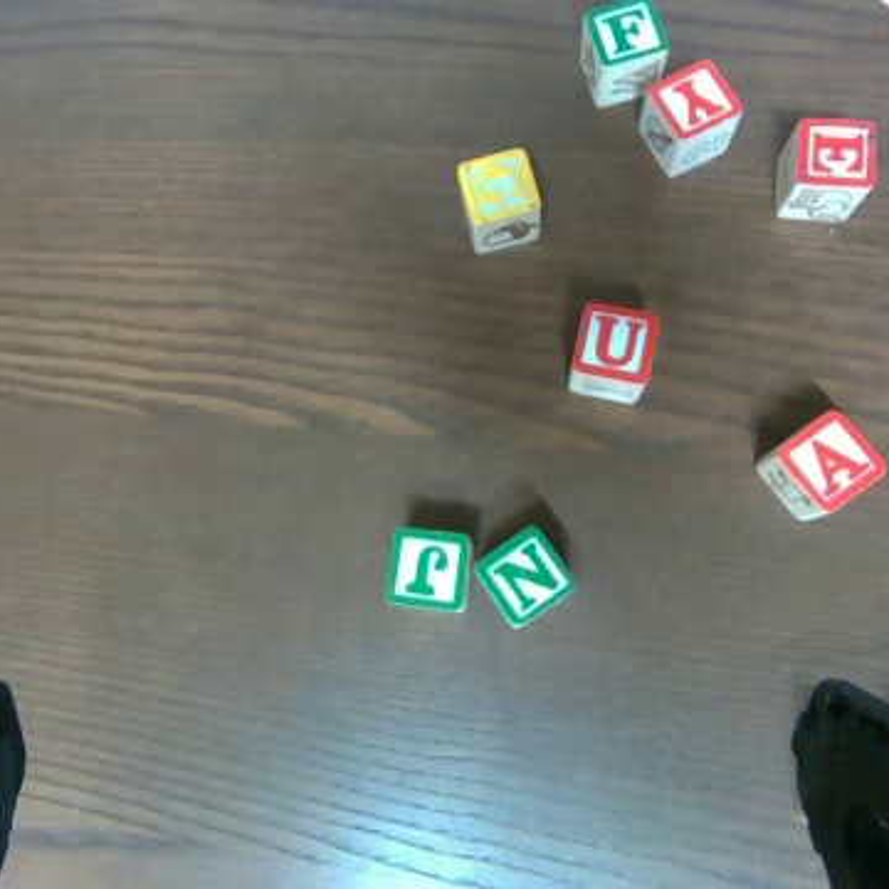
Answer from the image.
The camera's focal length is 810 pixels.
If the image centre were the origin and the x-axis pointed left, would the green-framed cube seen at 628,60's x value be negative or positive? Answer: negative
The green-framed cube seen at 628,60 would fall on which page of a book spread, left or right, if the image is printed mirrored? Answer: left
